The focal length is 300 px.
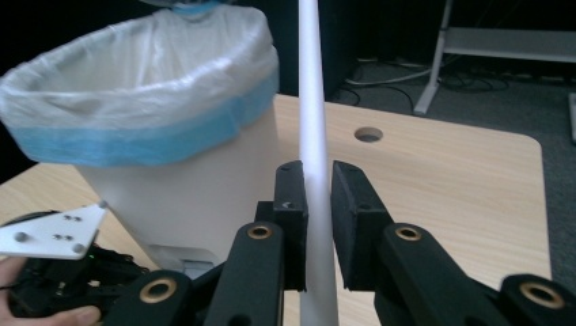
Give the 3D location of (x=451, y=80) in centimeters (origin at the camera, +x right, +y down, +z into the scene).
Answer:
(111.5, -55.6, 199.3)

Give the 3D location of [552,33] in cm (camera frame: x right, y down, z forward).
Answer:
(150.0, -73.4, 166.6)

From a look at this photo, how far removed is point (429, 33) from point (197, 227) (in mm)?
2255

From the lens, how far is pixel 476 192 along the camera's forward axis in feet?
1.260

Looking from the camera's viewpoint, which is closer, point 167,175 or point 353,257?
point 353,257

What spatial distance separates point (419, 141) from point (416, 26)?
76.18 inches

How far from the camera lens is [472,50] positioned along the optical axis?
5.552ft

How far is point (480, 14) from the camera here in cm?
180.4

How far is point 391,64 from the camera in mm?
2281

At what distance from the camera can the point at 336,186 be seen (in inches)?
3.60

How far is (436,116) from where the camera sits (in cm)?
170.7

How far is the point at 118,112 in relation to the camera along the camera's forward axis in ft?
0.576

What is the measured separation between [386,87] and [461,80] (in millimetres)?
496

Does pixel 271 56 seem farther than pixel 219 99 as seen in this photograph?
Yes

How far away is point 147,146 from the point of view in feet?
0.611

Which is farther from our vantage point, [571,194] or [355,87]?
[355,87]

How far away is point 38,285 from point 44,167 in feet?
1.381
